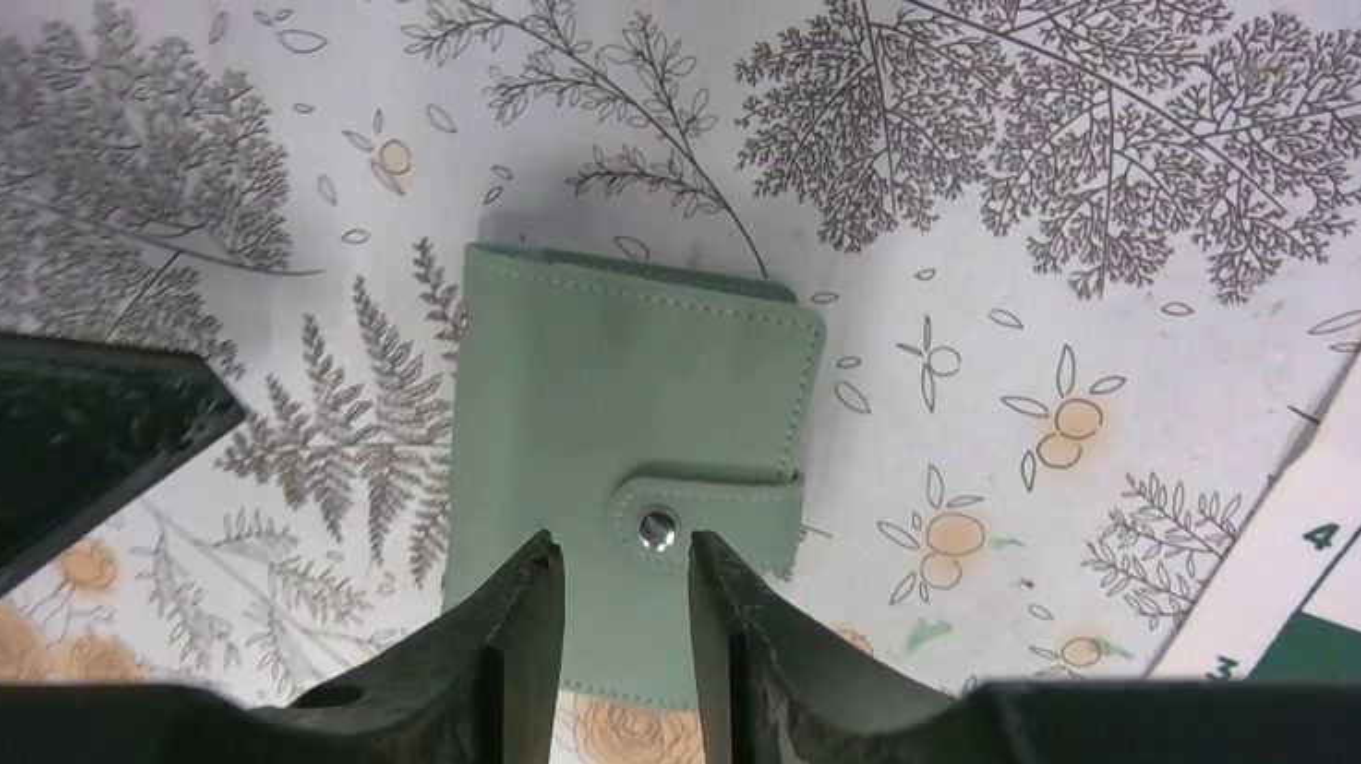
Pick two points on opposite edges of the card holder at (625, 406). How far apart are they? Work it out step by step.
Actual size ≈ 8.1 cm
Edges: (453, 458), (801, 504)
Apparent size = √((801 − 453)² + (504 − 458)²) = 351 px
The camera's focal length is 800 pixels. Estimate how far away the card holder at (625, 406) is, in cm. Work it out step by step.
Depth = focal length × actual size / apparent size = 800 × 8.1 / 351 = 18.5 cm
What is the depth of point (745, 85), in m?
0.163
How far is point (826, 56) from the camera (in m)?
0.159
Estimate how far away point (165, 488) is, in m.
0.225
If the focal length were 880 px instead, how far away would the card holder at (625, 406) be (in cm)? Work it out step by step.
Depth = focal length × actual size / apparent size = 880 × 8.1 / 351 = 20.3 cm
